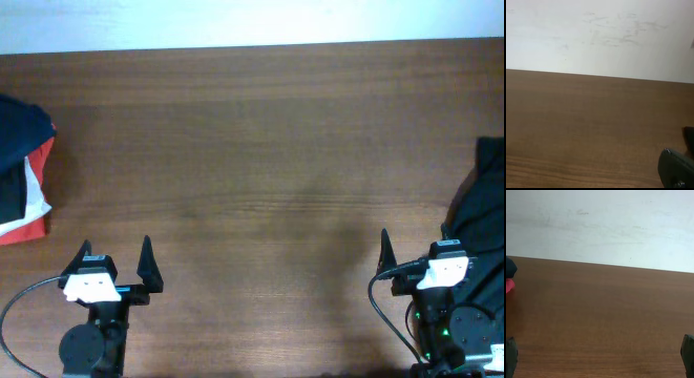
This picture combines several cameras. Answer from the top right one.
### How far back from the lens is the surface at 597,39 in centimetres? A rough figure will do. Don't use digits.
Sixty centimetres.

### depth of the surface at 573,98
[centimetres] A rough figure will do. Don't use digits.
Forty-nine centimetres.

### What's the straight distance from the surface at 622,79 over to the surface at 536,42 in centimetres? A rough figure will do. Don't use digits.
Thirty-four centimetres.

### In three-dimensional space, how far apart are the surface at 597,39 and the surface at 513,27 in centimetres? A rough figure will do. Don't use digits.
Twenty-nine centimetres.

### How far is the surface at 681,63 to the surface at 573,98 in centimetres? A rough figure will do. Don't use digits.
Forty-three centimetres.

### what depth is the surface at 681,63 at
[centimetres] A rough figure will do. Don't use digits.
Sixty-five centimetres.

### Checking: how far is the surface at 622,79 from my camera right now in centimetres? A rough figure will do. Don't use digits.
Sixty-five centimetres.

